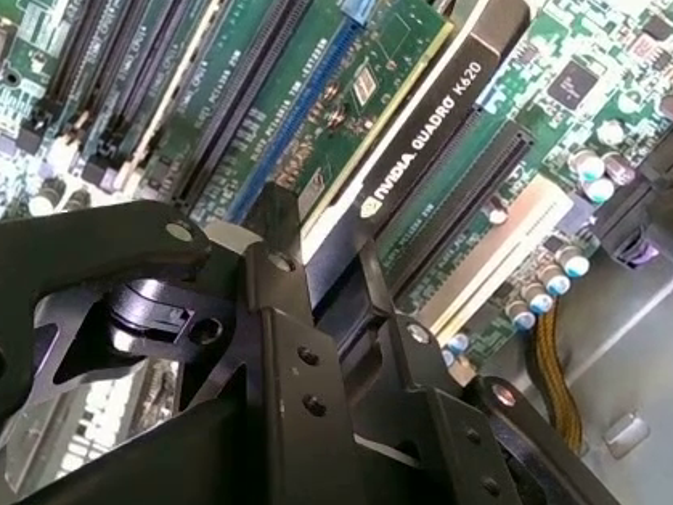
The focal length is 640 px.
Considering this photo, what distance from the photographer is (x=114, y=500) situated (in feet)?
0.203

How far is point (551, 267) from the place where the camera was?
0.756ft

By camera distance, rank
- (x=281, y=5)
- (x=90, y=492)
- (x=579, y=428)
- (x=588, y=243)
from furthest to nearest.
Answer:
(x=588, y=243) → (x=579, y=428) → (x=281, y=5) → (x=90, y=492)

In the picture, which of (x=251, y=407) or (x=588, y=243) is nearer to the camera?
(x=251, y=407)

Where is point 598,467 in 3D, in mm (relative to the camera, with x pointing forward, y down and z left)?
(199, 66, -80)

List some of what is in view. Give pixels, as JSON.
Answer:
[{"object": "gpu", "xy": [423, 143]}]

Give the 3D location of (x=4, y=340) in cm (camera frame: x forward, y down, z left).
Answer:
(6.7, 1.0, 3.7)

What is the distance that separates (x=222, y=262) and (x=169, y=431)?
0.047m

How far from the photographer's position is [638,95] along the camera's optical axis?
0.204 m

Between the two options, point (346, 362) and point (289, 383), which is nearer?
point (289, 383)

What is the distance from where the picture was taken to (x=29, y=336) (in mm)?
69

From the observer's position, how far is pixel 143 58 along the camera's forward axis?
18.4cm

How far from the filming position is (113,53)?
18.4cm

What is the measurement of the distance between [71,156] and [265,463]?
0.142 meters

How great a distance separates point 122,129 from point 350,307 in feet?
0.332

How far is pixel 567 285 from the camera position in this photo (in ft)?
0.745

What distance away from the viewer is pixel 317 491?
0.225 feet
